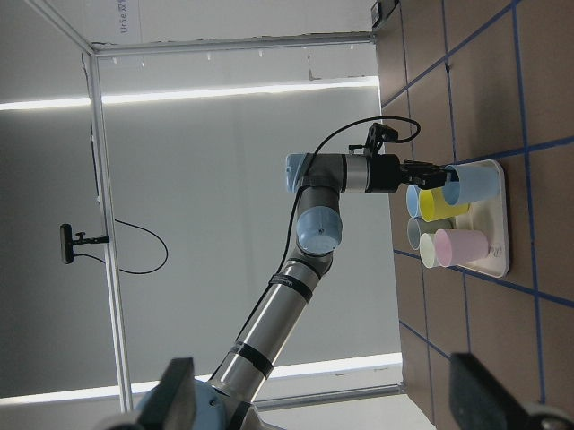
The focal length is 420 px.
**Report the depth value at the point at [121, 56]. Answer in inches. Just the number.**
54.4

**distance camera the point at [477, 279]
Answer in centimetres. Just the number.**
87.1

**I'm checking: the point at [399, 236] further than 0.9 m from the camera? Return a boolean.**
True

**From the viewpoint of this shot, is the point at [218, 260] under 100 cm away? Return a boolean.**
False

